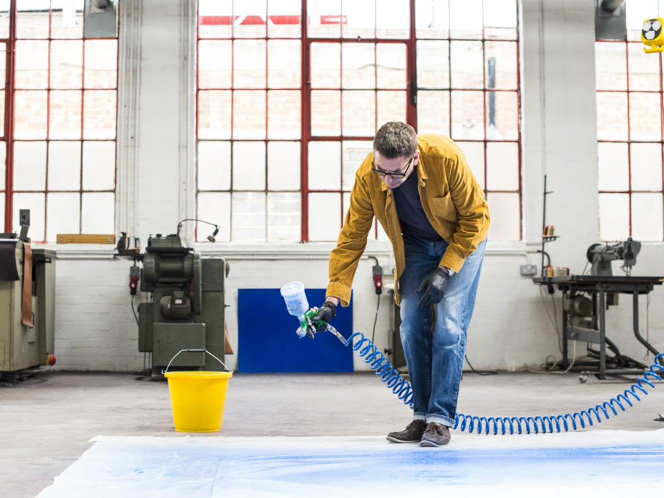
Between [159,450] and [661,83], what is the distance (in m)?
5.82

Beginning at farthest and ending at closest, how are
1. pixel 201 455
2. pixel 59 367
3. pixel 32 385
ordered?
1. pixel 59 367
2. pixel 32 385
3. pixel 201 455

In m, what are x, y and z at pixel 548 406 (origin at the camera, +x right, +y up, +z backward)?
(1.16, -0.84, -3.85)

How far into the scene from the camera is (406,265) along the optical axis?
2.68 metres

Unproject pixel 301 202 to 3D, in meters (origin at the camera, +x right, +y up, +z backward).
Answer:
(-0.26, 0.40, -6.27)

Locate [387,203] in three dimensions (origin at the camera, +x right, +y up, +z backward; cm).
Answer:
(19, 16, -250)

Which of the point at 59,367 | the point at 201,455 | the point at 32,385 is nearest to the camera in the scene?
the point at 201,455

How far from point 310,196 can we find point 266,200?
0.38 meters

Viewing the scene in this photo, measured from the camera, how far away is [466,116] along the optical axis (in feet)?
20.9

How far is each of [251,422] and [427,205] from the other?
4.79 feet

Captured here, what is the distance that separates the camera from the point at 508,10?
6459 millimetres

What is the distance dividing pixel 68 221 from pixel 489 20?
4101 mm

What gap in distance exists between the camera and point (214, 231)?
19.0 feet

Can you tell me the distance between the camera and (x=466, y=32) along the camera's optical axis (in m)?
6.41

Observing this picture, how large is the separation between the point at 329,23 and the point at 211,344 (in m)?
3.04

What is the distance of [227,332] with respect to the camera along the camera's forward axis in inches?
237

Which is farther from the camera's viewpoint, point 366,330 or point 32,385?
point 366,330

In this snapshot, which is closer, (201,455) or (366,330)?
(201,455)

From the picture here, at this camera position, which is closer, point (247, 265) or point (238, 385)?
point (238, 385)

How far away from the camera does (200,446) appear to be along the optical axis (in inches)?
98.7

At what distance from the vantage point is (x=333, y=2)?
6.41 meters

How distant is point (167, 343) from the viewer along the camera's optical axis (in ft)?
16.7

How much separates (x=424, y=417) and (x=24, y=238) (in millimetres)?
3592
